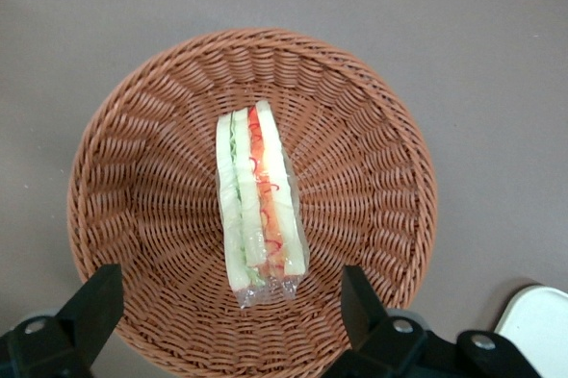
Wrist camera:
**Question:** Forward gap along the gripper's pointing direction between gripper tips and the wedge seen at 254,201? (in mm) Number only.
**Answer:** 86

